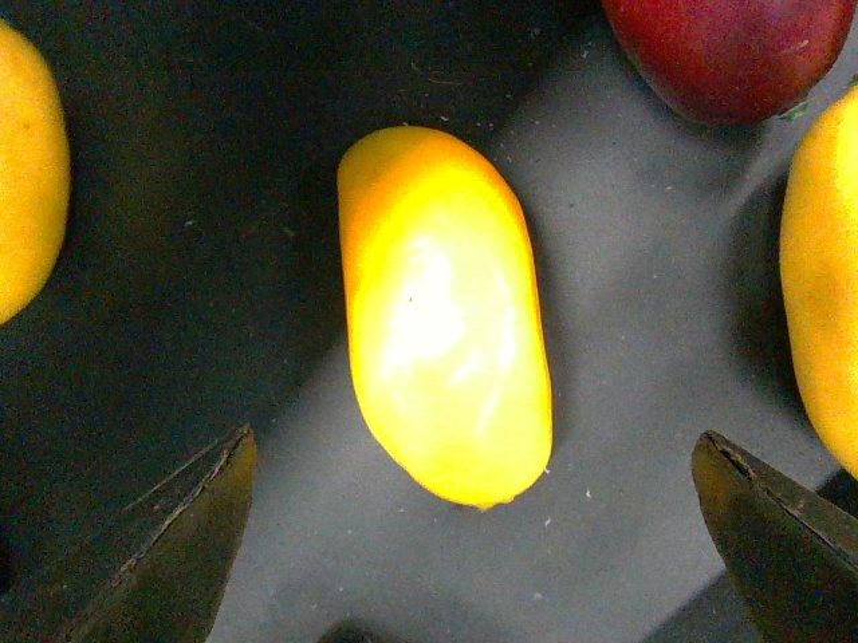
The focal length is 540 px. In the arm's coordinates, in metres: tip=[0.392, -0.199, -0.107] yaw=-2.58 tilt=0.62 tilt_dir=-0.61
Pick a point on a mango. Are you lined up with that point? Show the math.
Mango: pixel (441, 314)
Spot straight below the gripper: (503, 418)
Gap right in the picture ≈ -0.016 m
Gap up in the picture ≈ 0.028 m
Picture right, in the arm's axes = (cos(yaw), sin(yaw)) = (cos(-2.58), sin(-2.58)) = (-0.846, -0.533)
Picture up, in the arm's axes = (-sin(yaw), cos(yaw)) = (0.533, -0.846)
Move = gap right × picture right + gap up × picture up = -0.016 × (-0.846, -0.533) + 0.028 × (0.533, -0.846) = (0.028, -0.015) m
New position = tip + move = (0.392, -0.199) + (0.028, -0.015) = (0.420, -0.214) m
Distance to move = √(0.028² + (-0.015)²) = 0.032 m
Lined up (within 0.02 m)? 0.032 ≥ 0.02, so no
